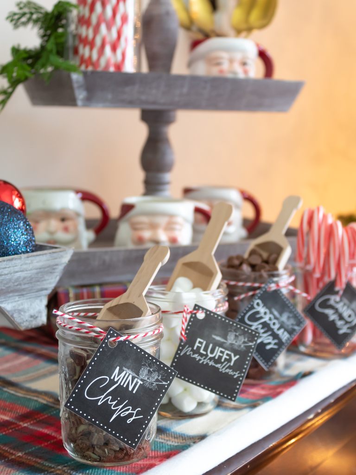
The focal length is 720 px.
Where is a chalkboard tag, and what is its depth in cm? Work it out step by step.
Position in the image: (120, 390)
Opposite edges: (103, 430), (138, 347)
Size in pixels = √((138 - 103)² + (430 - 347)²) = 90 px
Actual size ≈ 7.2 cm
Distance from the camera = focal length × actual size / size in pixels = 720 × 7.2 / 90 = 57.6 cm
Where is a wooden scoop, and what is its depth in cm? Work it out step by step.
Position in the image: (204, 253)
Opposite edges: (193, 285), (227, 204)
Size in pixels = √((227 - 193)² + (285 - 204)²) = 88 px
Actual size ≈ 8.7 cm
Distance from the camera = focal length × actual size / size in pixels = 720 × 8.7 / 88 = 71.2 cm
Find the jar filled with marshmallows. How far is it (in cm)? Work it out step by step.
Position in the image: (172, 324)
Opposite edges: (182, 277), (183, 417)
Size in pixels = √((183 - 182)² + (417 - 277)²) = 140 px
Actual size ≈ 13.3 cm
Distance from the camera = focal length × actual size / size in pixels = 720 × 13.3 / 140 = 68.4 cm
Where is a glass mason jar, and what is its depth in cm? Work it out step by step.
Position in the image: (74, 367)
Opposite edges: (97, 465), (100, 298)
Size in pixels = √((100 - 97)² + (465 - 298)²) = 167 px
Actual size ≈ 13.9 cm
Distance from the camera = focal length × actual size / size in pixels = 720 × 13.9 / 167 = 59.9 cm
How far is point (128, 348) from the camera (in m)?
0.586
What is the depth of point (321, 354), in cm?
84.6
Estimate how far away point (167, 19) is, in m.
0.887
